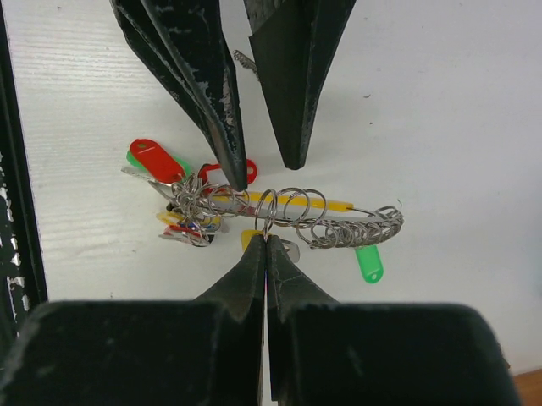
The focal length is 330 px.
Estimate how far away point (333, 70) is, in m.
0.28
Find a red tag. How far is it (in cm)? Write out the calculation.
Location: (151, 156)
Endpoints: (135, 140), (177, 181)
Span in the image = √((177 − 135)² + (181 − 140)²) = 59 px
True span ≈ 4.4 cm
Distance = focal length × true span ÷ span in the image = 330 × 4.4 ÷ 59 = 24.6 cm
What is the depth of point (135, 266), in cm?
26.1
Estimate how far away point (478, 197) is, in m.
0.34
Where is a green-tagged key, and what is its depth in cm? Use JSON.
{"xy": [367, 255], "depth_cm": 31.2}
